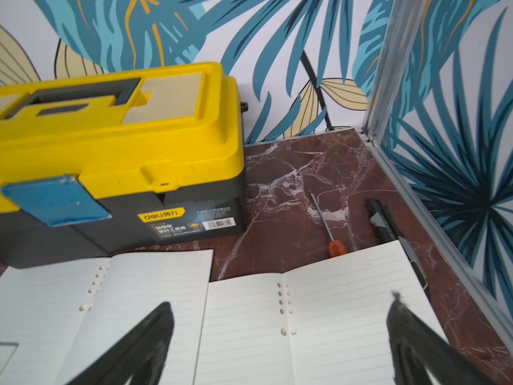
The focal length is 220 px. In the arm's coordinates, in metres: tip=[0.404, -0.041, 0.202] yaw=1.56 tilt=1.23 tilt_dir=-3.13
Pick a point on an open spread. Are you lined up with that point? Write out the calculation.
Open spread: pixel (308, 316)
Going straight down, the gripper lands at: (287, 369)
Gap right in the image ≈ 0.025 m
Gap up in the image ≈ 0.044 m
Image right, in the arm's axes = (cos(yaw), sin(yaw)) = (cos(1.56), sin(1.56)) = (0.011, 1.000)
Image up, in the arm's axes = (-sin(yaw), cos(yaw)) = (-1.000, 0.011)
Move = gap right × image right + gap up × image up = 0.025 × (0.011, 1.000) + 0.044 × (-1.000, 0.011) = (-0.044, 0.025) m
Target = tip + move = (0.404, -0.041) + (-0.044, 0.025) = (0.360, -0.016) m
Distance to move = √((-0.044)² + 0.025²) = 0.051 m
Lined up (within 0.02 m)? 0.051 ≥ 0.02, so no
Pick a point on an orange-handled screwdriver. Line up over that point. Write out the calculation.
Orange-handled screwdriver: pixel (326, 226)
Going straight down, the gripper lands at: (287, 369)
Gap right in the image ≈ 0.060 m
Gap up in the image ≈ 0.156 m
Image right, in the arm's axes = (cos(yaw), sin(yaw)) = (cos(1.56), sin(1.56)) = (0.011, 1.000)
Image up, in the arm's axes = (-sin(yaw), cos(yaw)) = (-1.000, 0.011)
Move = gap right × image right + gap up × image up = 0.060 × (0.011, 1.000) + 0.156 × (-1.000, 0.011) = (-0.155, 0.062) m
Target = tip + move = (0.404, -0.041) + (-0.155, 0.062) = (0.249, 0.021) m
Distance to move = √((-0.155)² + 0.062²) = 0.167 m
Lined up to begin with (within 0.02 m)? 0.167 ≥ 0.02, so no
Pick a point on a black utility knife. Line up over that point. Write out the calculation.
Black utility knife: pixel (386, 223)
Going straight down, the gripper lands at: (287, 369)
Gap right in the image ≈ 0.146 m
Gap up in the image ≈ 0.157 m
Image right, in the arm's axes = (cos(yaw), sin(yaw)) = (cos(1.56), sin(1.56)) = (0.011, 1.000)
Image up, in the arm's axes = (-sin(yaw), cos(yaw)) = (-1.000, 0.011)
Move = gap right × image right + gap up × image up = 0.146 × (0.011, 1.000) + 0.157 × (-1.000, 0.011) = (-0.155, 0.148) m
Target = tip + move = (0.404, -0.041) + (-0.155, 0.148) = (0.249, 0.107) m
Distance to move = √((-0.155)² + 0.148²) = 0.214 m
Lined up to begin with (within 0.02 m)? 0.214 ≥ 0.02, so no
